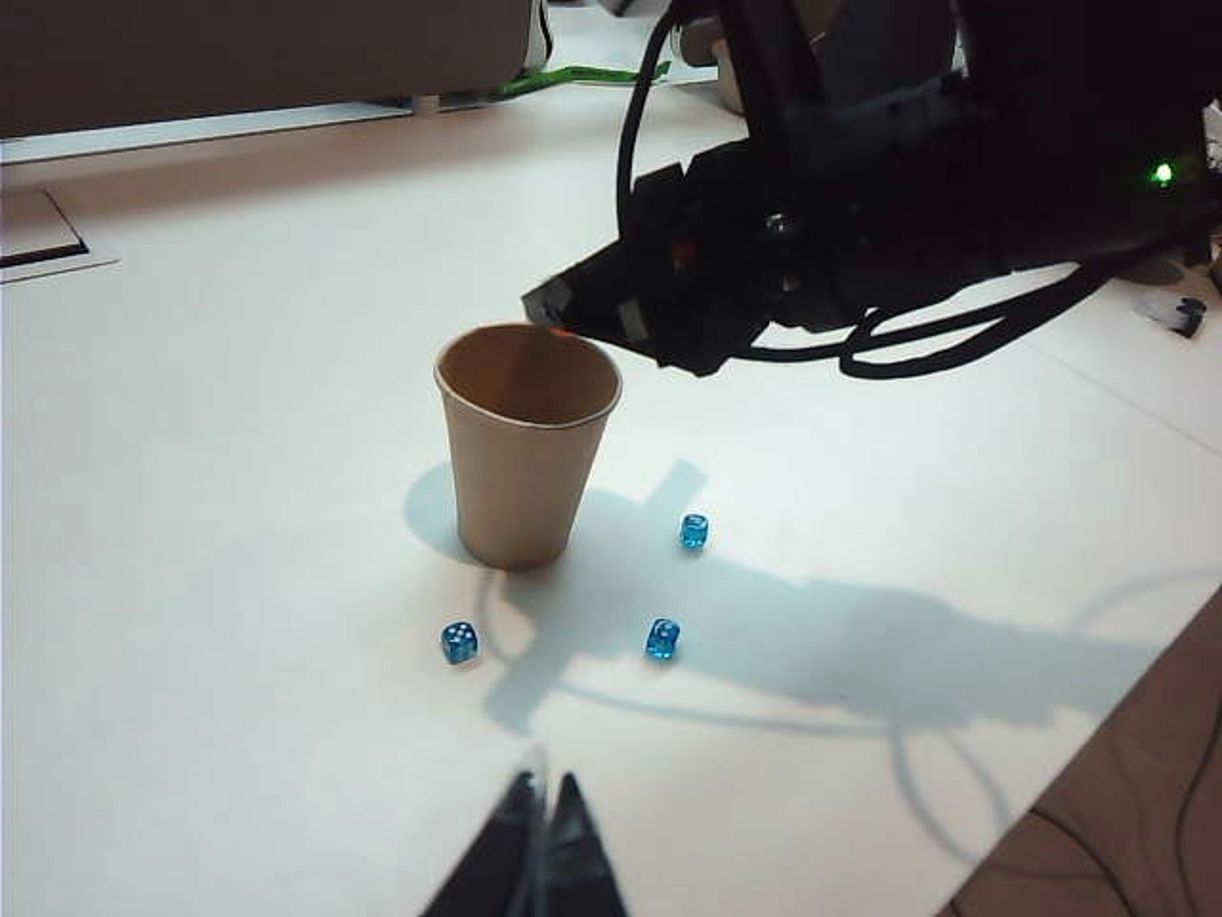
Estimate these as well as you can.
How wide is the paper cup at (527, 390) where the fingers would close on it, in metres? 0.063 metres
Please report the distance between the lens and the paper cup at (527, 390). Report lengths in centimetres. 39.4 centimetres
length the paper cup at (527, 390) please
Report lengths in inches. 4.2 inches
